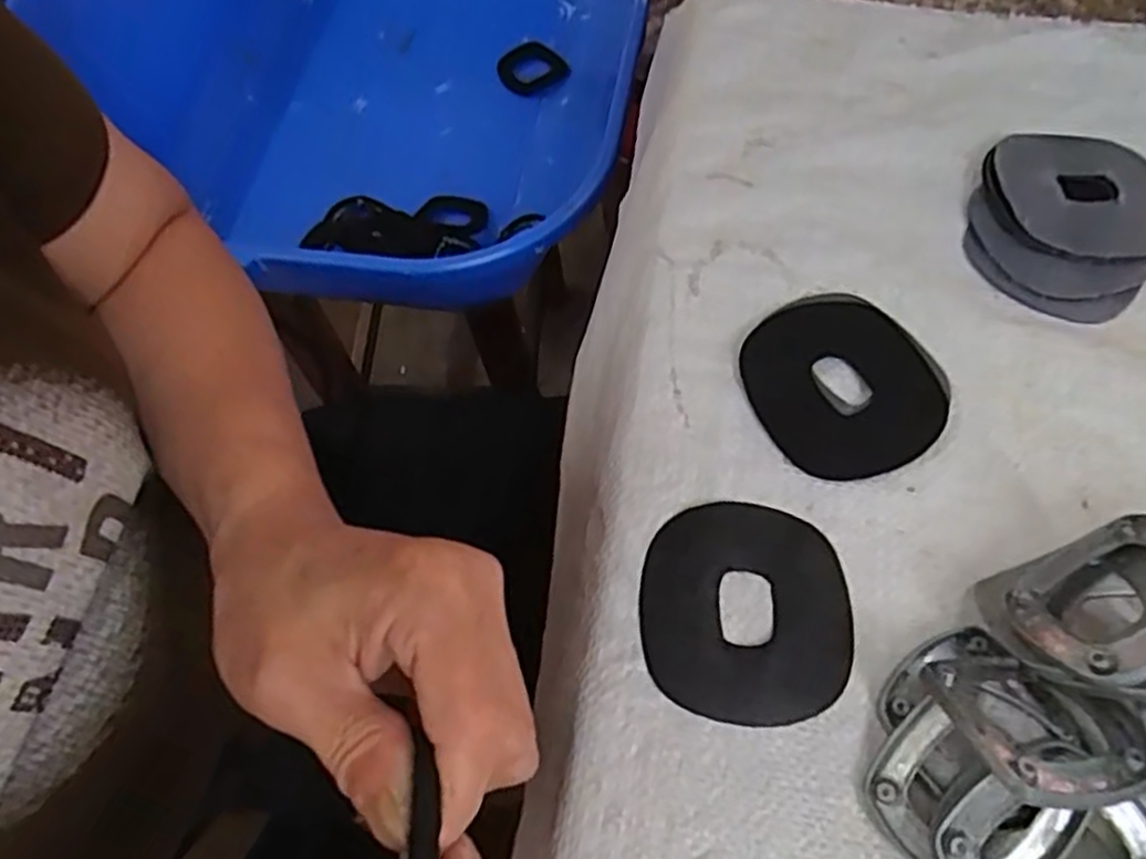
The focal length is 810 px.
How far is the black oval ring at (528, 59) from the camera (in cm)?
79.9
